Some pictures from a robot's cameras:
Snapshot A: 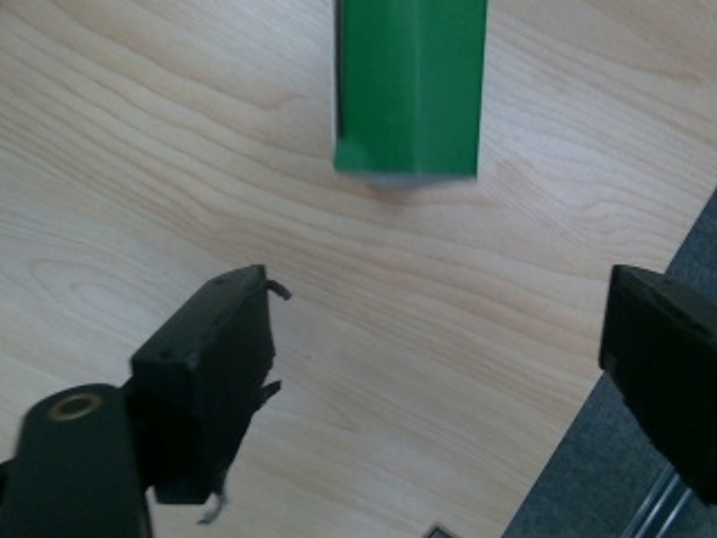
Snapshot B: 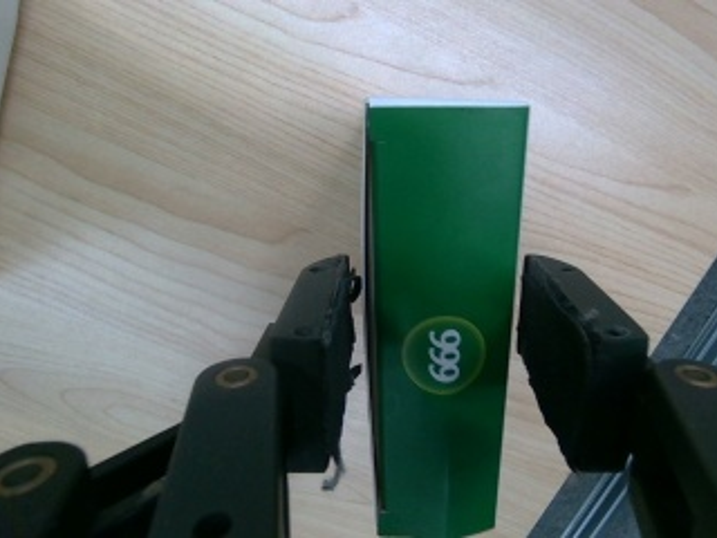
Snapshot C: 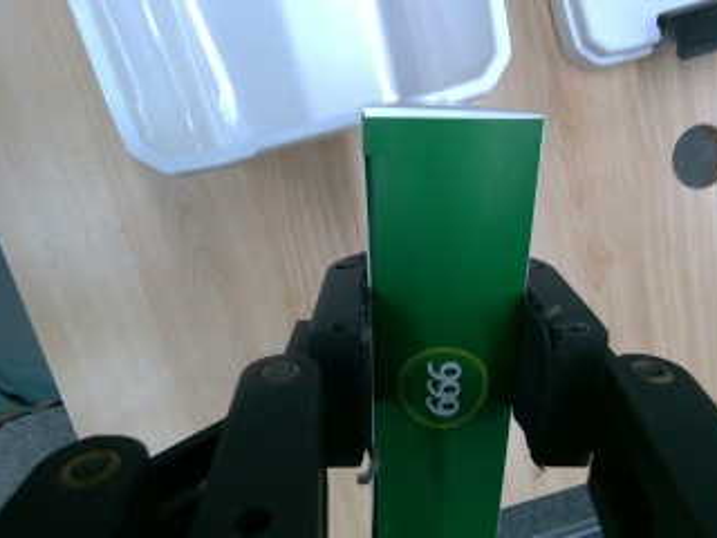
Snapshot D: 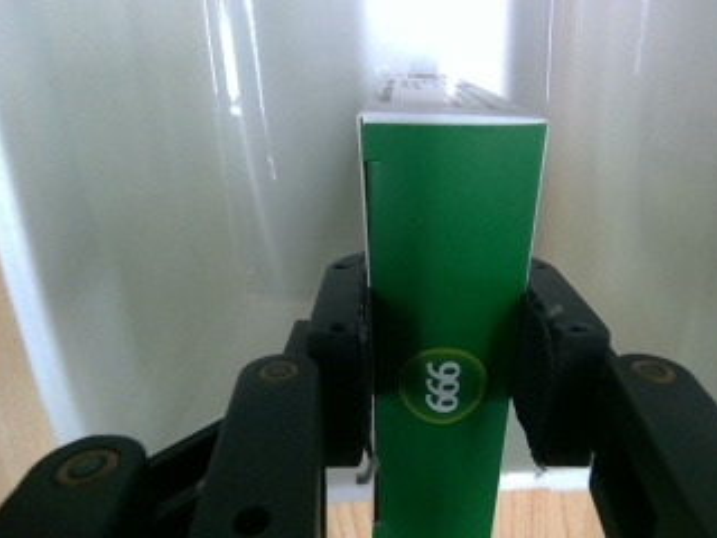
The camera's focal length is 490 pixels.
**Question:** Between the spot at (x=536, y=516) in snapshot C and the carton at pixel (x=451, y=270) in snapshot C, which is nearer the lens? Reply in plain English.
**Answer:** I'd say the carton at pixel (x=451, y=270) in snapshot C.

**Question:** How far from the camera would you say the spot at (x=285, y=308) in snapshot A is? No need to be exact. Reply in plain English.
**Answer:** Depth: 0.24 m.

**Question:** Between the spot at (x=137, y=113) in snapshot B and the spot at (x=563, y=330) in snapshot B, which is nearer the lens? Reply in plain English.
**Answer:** The spot at (x=563, y=330) in snapshot B is nearer the lens.

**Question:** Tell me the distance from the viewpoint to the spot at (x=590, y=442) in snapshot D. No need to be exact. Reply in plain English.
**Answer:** About 0.08 m from the camera.

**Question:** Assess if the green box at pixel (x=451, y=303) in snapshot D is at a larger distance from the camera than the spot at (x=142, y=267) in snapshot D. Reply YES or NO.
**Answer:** NO

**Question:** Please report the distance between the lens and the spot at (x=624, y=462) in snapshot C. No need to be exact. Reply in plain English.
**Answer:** Its depth is about 0.06 m.

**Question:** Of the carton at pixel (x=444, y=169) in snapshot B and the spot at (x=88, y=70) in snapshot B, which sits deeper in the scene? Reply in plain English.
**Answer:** The spot at (x=88, y=70) in snapshot B.

